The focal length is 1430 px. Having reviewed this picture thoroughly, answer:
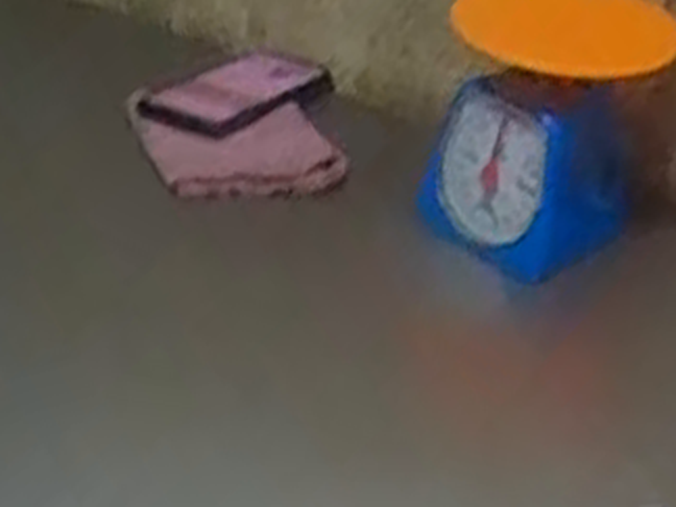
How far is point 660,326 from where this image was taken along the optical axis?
114.2 cm

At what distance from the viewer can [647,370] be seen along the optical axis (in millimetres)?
1171

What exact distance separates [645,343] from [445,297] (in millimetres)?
170

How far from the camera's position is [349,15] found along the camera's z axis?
1.219 meters

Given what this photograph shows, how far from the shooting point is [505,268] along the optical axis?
1.060 meters

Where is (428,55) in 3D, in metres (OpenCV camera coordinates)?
(0.075, -0.162, 1.175)

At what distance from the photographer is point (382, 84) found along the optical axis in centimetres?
122.4

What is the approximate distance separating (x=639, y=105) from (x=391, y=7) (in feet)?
0.786

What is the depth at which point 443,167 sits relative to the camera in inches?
41.70

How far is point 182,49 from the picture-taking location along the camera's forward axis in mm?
1344

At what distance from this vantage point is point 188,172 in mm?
1099

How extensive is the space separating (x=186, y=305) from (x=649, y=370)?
0.384 m

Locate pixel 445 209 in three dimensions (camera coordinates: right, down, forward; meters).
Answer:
(0.081, -0.033, 1.072)

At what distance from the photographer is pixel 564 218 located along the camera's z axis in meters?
1.058

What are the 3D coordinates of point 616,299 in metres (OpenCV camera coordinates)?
(0.223, 0.037, 1.131)

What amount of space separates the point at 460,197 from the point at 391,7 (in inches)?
8.26
